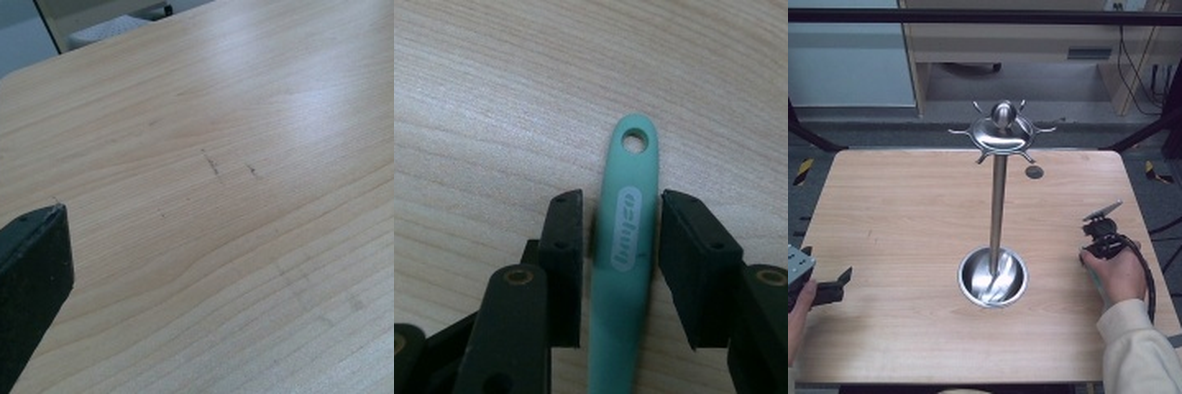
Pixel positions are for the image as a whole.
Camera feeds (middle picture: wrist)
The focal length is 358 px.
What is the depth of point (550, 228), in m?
0.077
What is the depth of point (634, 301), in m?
0.090
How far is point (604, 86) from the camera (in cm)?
11.6
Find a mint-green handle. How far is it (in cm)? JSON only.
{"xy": [622, 247], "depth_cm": 9.0}
